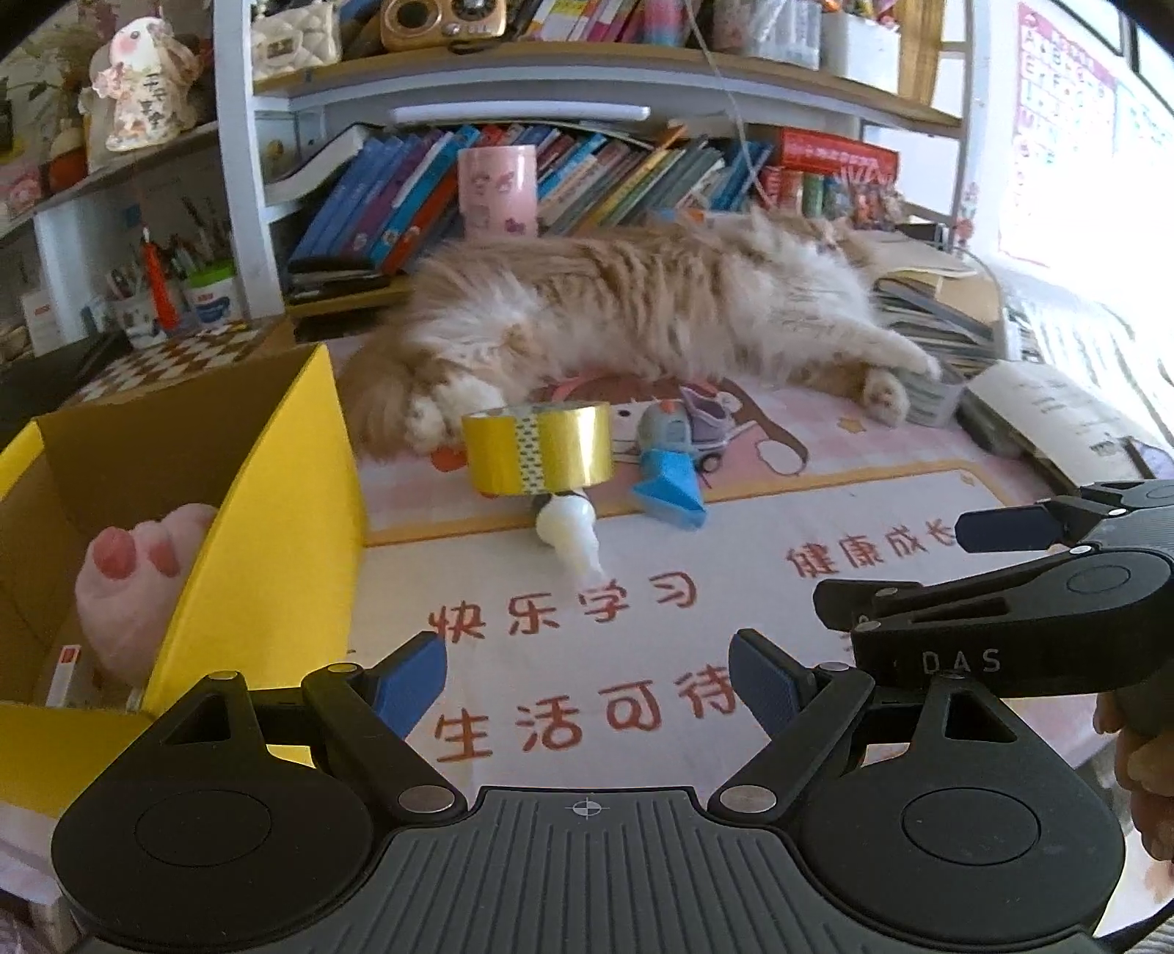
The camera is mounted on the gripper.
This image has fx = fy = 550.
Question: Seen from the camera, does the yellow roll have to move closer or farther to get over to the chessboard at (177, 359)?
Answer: farther

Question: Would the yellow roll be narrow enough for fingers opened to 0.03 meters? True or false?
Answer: false

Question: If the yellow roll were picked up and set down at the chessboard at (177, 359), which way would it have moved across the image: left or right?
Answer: left

